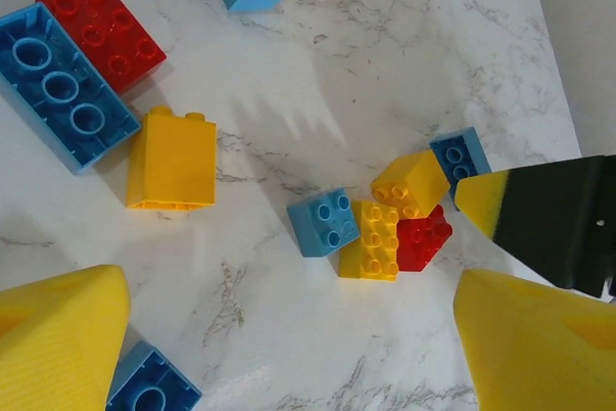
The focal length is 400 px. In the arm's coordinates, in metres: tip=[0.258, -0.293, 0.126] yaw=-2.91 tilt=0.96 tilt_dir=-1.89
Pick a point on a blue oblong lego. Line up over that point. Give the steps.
Blue oblong lego: pixel (21, 50)
Where the gripper would land: (146, 276)
Offset right in the image ≈ -0.064 m
Offset up in the image ≈ 0.088 m
Image right, in the arm's axes = (cos(yaw), sin(yaw)) = (cos(-2.91), sin(-2.91)) = (-0.973, -0.230)
Image up, in the arm's axes = (-sin(yaw), cos(yaw)) = (0.230, -0.973)
Move = offset right × image right + offset up × image up = -0.064 × (-0.973, -0.230) + 0.088 × (0.230, -0.973) = (0.083, -0.071) m
Target = tip + move = (0.258, -0.293) + (0.083, -0.071) = (0.341, -0.364) m
Length of the move = √(0.083² + (-0.071)²) = 0.109 m
Lined up already (within 0.02 m)? 0.109 ≥ 0.02, so no
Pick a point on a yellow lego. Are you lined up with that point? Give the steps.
Yellow lego: pixel (367, 258)
Where the gripper would land: (146, 276)
Offset right in the image ≈ 0.124 m
Offset up in the image ≈ 0.011 m
Image right, in the arm's axes = (cos(yaw), sin(yaw)) = (cos(-2.91), sin(-2.91)) = (-0.973, -0.230)
Image up, in the arm's axes = (-sin(yaw), cos(yaw)) = (0.230, -0.973)
Move = offset right × image right + offset up × image up = 0.124 × (-0.973, -0.230) + 0.011 × (0.230, -0.973) = (-0.118, -0.039) m
Target = tip + move = (0.258, -0.293) + (-0.118, -0.039) = (0.140, -0.332) m
Length of the move = √((-0.118)² + (-0.039)²) = 0.124 m
Lined up (within 0.02 m)? 0.124 ≥ 0.02, so no
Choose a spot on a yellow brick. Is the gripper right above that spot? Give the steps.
Yellow brick: pixel (413, 185)
Where the gripper would land: (146, 276)
Offset right in the image ≈ 0.155 m
Offset up in the image ≈ 0.058 m
Image right, in the arm's axes = (cos(yaw), sin(yaw)) = (cos(-2.91), sin(-2.91)) = (-0.973, -0.230)
Image up, in the arm's axes = (-sin(yaw), cos(yaw)) = (0.230, -0.973)
Move = offset right × image right + offset up × image up = 0.155 × (-0.973, -0.230) + 0.058 × (0.230, -0.973) = (-0.137, -0.092) m
Target = tip + move = (0.258, -0.293) + (-0.137, -0.092) = (0.121, -0.385) m
Length of the move = √((-0.137)² + (-0.092)²) = 0.165 m
Lined up (within 0.02 m)? 0.165 ≥ 0.02, so no
